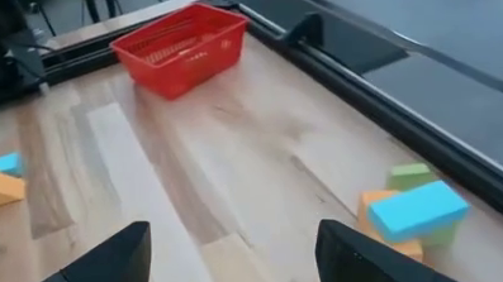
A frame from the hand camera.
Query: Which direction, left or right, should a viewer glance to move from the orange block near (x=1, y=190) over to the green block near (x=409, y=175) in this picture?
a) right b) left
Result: a
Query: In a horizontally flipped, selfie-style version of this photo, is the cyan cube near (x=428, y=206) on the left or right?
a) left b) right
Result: a
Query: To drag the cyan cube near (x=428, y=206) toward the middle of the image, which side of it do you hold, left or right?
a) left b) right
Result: a
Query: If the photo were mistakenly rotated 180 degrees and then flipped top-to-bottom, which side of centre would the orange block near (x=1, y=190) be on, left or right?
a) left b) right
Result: b
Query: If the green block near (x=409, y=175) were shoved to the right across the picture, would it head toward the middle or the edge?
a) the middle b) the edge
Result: b
